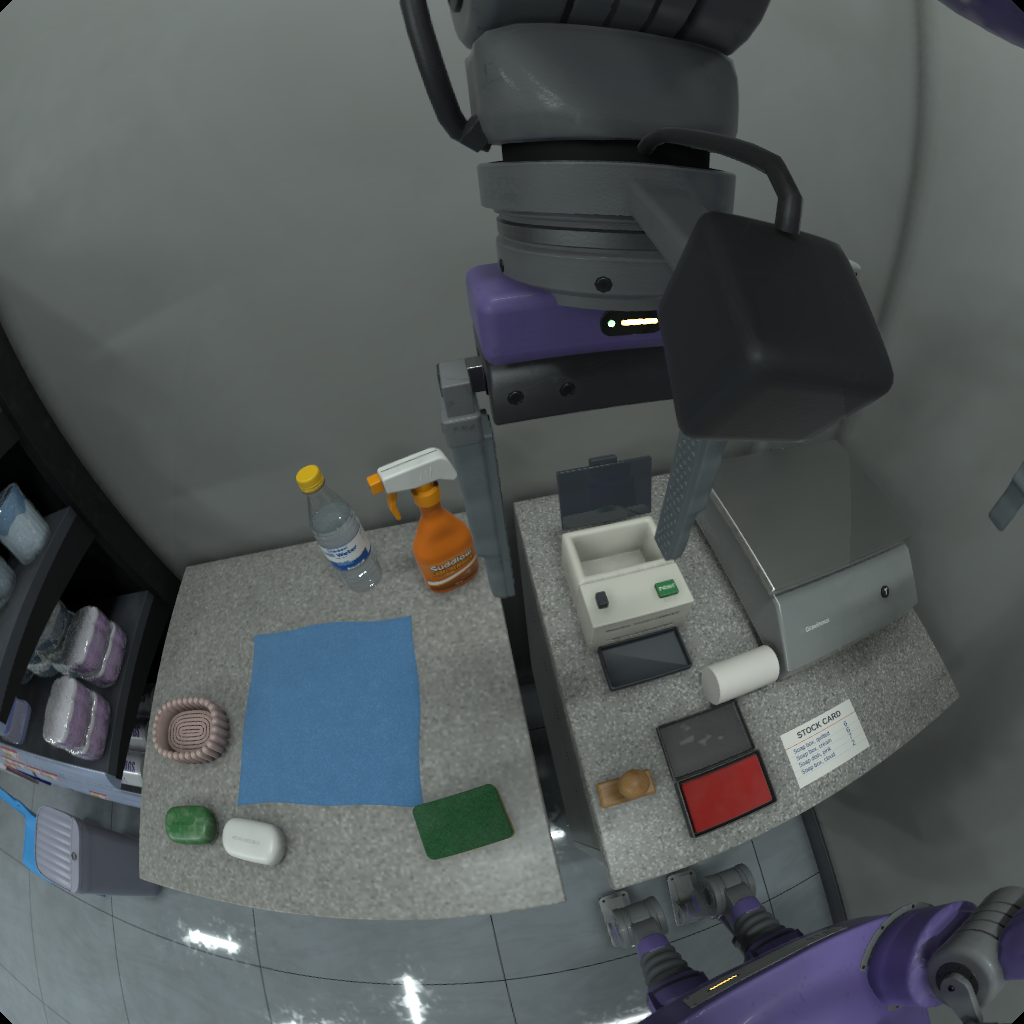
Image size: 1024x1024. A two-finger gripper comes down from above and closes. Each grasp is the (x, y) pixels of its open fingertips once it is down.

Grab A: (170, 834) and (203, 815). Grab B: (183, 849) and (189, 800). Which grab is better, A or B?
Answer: B

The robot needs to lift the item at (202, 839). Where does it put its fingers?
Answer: [[194, 801], [198, 852]]

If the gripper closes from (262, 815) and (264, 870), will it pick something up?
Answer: Yes

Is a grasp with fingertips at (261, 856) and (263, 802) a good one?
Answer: No

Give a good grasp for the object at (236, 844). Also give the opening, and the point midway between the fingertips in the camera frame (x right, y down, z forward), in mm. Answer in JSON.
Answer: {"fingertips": [[257, 869], [259, 814]], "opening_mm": 75, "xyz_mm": [-310, 402, 352]}

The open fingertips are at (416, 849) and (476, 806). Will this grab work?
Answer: No

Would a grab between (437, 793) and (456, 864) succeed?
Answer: Yes

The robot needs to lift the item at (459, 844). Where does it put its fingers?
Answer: [[453, 788], [478, 857]]

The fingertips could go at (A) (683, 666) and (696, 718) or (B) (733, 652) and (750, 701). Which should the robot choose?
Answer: B

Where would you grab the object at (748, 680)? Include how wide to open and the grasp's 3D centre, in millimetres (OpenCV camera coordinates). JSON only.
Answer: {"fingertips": [[729, 654], [749, 701]], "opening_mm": 68, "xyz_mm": [279, 204, 452]}

